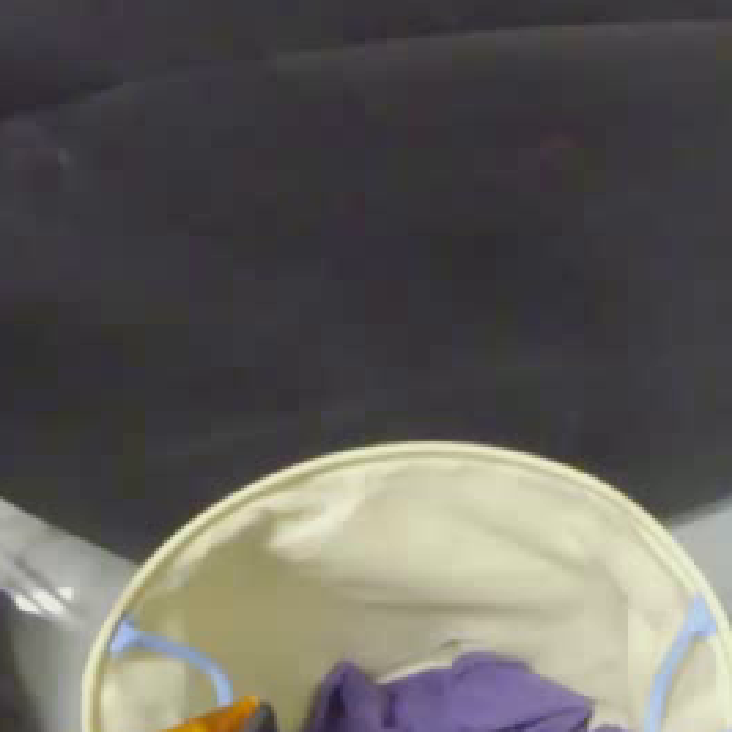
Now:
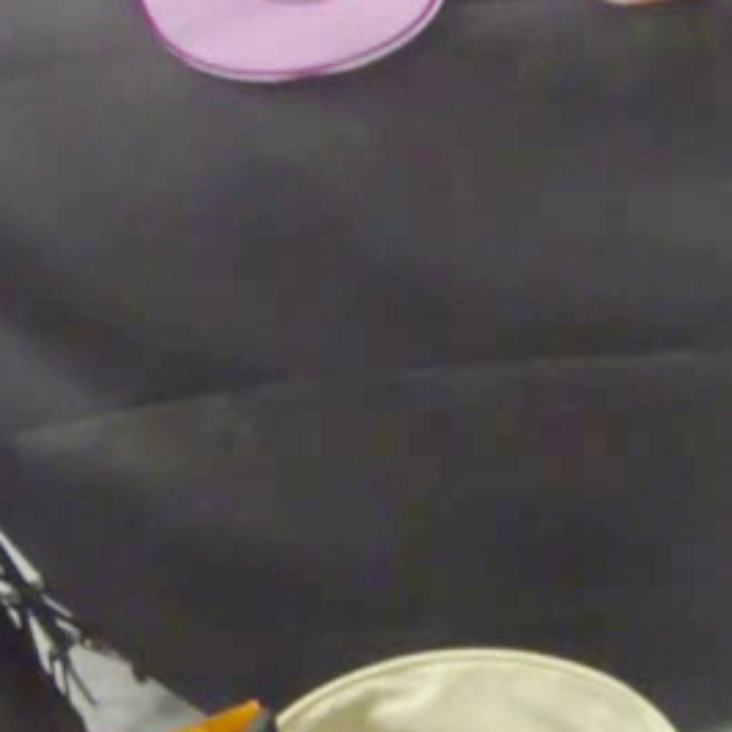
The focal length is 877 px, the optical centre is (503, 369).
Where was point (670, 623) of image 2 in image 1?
[640, 383]
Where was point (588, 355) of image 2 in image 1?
[538, 30]
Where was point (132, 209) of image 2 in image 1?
out of view
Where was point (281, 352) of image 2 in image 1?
[99, 53]
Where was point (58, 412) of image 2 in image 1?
out of view
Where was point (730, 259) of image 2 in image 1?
out of view
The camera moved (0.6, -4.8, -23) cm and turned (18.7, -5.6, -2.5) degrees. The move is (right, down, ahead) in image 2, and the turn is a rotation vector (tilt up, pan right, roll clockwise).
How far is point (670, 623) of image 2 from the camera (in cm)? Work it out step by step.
Match in image 1: (640, 383)
Lens distortion: too large to triangulate
Depth by eye ≈ 100.1 cm
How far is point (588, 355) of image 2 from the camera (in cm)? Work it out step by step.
Match in image 1: (538, 30)
Lens distortion: too large to triangulate
Depth by eye ≈ 79.5 cm
